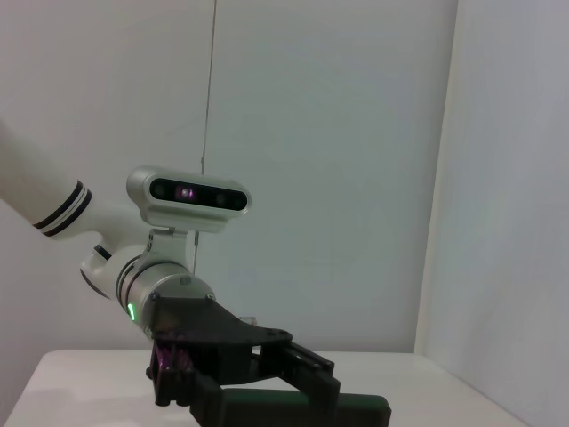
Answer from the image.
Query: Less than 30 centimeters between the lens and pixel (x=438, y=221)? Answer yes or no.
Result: No
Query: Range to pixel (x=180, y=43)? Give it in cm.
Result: Around 73.1 centimeters
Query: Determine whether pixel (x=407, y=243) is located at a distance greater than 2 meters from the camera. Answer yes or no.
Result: No
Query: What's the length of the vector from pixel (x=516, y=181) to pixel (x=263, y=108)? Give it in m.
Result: Around 0.352 meters
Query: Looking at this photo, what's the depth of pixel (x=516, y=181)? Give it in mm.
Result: Around 678 millimeters
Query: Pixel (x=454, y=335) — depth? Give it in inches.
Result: Around 30.2 inches
